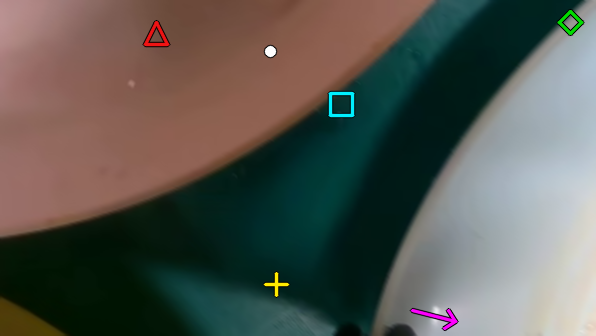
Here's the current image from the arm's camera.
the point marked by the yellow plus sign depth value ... 9.9 cm
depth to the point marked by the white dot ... 7.6 cm
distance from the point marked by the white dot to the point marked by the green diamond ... 5.1 cm
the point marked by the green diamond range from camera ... 8.0 cm
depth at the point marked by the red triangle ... 8.3 cm
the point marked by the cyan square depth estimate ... 8.8 cm
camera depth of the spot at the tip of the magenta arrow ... 9.8 cm
